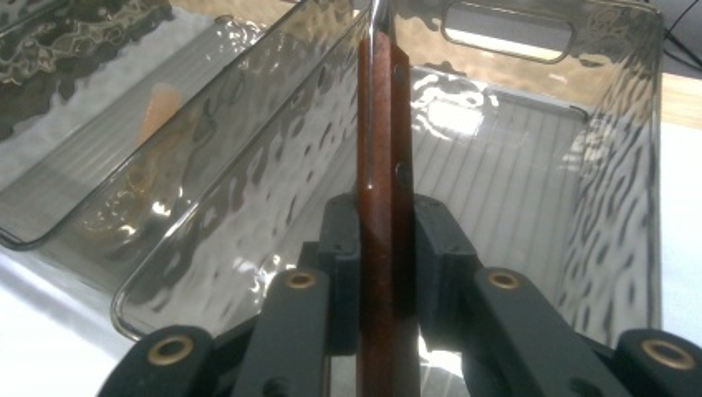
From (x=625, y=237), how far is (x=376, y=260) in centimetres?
11.9

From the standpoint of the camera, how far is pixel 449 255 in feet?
0.209

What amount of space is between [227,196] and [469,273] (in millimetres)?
112

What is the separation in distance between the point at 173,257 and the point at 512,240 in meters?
0.174

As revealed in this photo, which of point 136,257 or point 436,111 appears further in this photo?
point 436,111

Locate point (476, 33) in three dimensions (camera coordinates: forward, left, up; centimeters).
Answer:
(25.4, -8.9, 11.7)

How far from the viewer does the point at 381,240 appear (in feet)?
0.246

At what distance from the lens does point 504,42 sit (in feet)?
0.819

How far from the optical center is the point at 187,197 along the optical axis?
0.615 feet

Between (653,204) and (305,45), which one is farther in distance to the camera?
(305,45)

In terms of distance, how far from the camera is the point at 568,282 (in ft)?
0.590

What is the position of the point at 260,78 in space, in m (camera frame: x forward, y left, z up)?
(0.207, 0.052, 0.069)

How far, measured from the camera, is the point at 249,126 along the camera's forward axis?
214mm

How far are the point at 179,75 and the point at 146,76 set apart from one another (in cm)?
2.9

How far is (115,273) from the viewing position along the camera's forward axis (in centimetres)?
16.2

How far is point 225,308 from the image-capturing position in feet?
0.566

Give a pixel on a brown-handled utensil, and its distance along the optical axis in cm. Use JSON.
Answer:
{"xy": [381, 149], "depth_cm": 8.0}

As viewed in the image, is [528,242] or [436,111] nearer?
[528,242]
